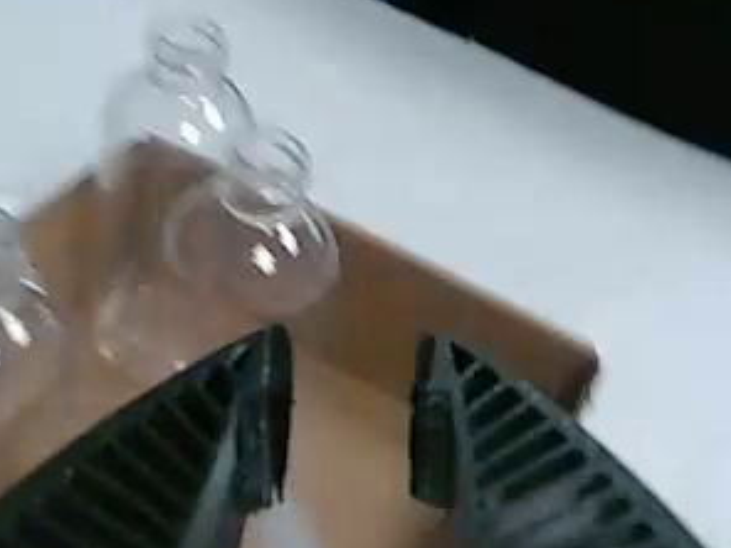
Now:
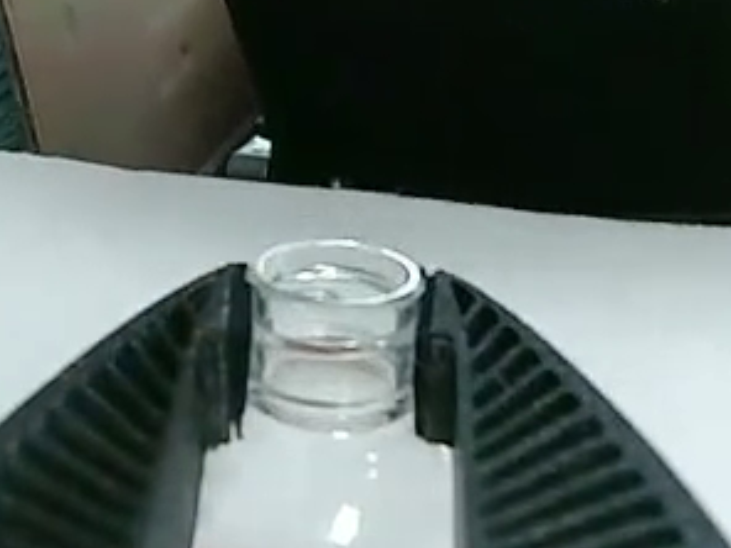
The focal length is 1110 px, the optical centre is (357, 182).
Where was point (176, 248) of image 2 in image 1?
[322, 45]
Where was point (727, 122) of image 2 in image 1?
out of view
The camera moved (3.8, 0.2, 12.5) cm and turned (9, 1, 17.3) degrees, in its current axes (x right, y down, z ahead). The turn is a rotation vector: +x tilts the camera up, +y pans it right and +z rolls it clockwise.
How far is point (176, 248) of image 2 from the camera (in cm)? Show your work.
Match in image 1: (322, 45)
Lens distortion: small
With the camera's turn undone = (322, 45) rotated by (-9, -1, -17.3) degrees = (290, 237)
Parallax in x = 290 - 176 = 114 px
Pixels from centre = 290 - 357 = -67 px
Depth = (focal length * move right - pixels from centre * move ahead) / parallax = (1110 * 3.8 - (-67) * 12.5) / 114 = (4218 - (-837.5)) / 114 = 5055.5 / 114 = 44.3 cm
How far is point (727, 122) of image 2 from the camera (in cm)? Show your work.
Match in image 1: out of view, so can't triangulate
Depth ≈ 47.7 cm
